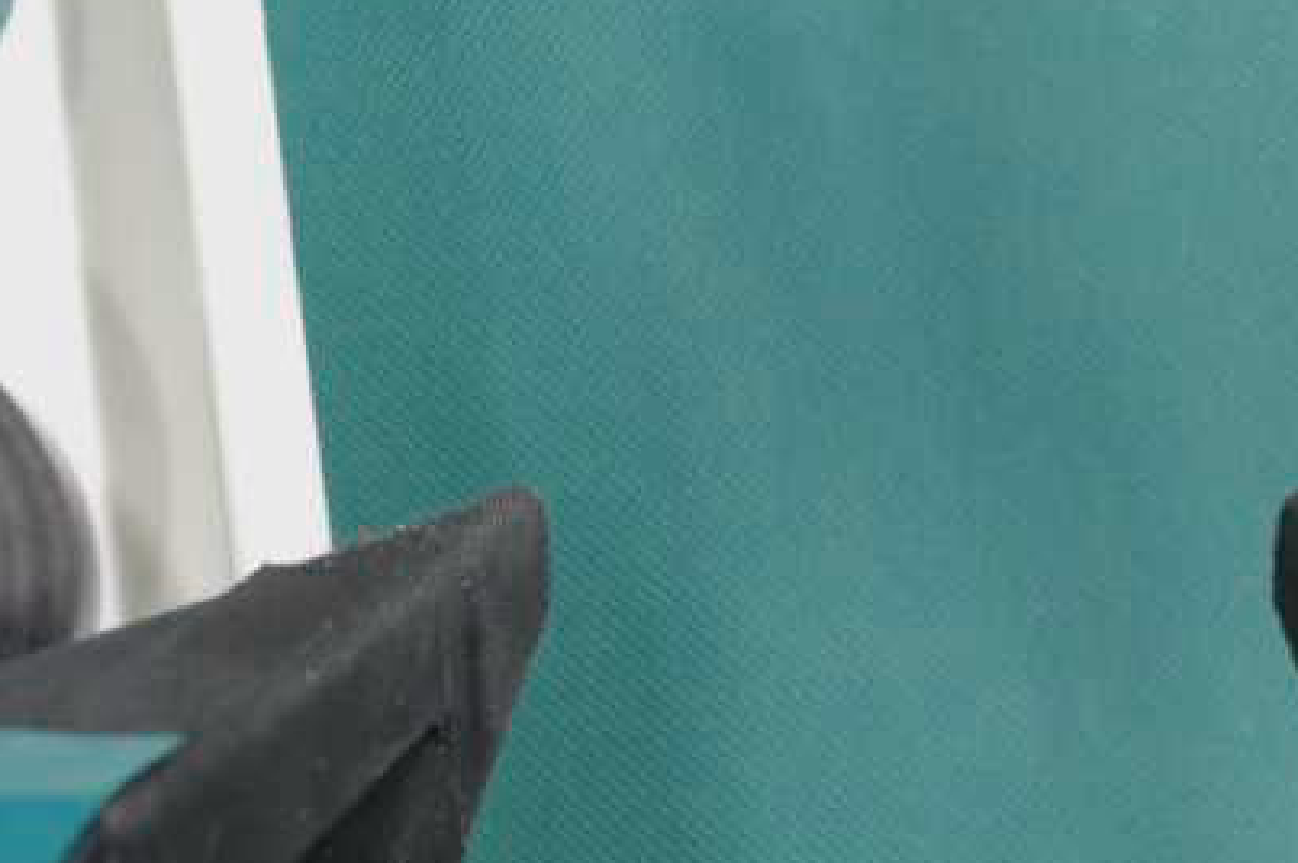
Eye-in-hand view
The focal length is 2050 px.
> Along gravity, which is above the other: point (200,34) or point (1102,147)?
point (200,34)
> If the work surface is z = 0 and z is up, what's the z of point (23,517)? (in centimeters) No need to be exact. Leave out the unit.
2
